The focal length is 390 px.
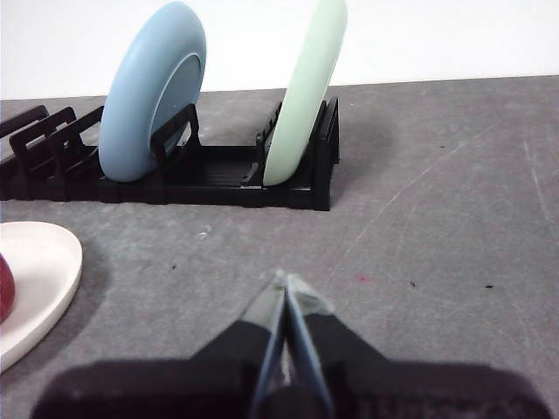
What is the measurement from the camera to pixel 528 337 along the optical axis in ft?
0.82

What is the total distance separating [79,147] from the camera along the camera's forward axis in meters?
0.49

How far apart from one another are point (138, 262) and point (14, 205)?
0.22m

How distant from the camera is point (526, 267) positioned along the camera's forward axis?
0.30 meters

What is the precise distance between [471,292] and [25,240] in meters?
0.38

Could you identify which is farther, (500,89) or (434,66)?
(434,66)

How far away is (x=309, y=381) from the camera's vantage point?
0.09m

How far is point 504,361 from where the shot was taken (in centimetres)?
23.7

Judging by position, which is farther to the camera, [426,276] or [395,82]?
[395,82]

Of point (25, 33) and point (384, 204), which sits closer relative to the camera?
point (384, 204)

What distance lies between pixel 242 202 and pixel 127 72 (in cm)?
15.9

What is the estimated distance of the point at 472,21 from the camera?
2.190ft

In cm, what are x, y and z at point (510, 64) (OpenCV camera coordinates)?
(39.1, -25.2, 69.0)

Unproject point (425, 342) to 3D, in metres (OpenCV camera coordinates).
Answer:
(0.089, 0.086, 0.253)

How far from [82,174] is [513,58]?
0.71m

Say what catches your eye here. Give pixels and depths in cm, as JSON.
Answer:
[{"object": "blue plate", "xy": [150, 92], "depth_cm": 35.3}]

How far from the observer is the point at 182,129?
472mm

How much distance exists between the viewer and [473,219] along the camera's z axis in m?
0.36
